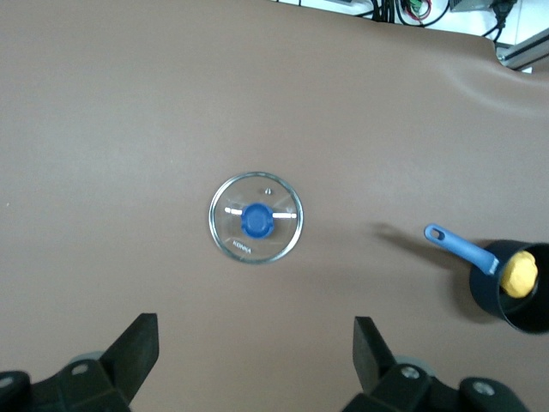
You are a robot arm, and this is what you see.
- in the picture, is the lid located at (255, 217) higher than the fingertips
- Yes.
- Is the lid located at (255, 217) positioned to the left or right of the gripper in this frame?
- Left for the lid located at (255, 217).
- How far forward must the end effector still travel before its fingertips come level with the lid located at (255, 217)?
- Something like 41.0 centimeters.
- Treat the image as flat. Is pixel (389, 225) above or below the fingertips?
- In the image, pixel (389, 225) is above the fingertips.
